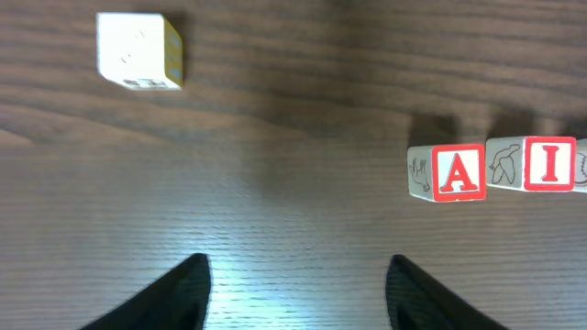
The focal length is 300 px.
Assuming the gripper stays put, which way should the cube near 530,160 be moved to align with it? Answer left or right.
left
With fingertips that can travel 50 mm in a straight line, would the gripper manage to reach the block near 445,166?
nope
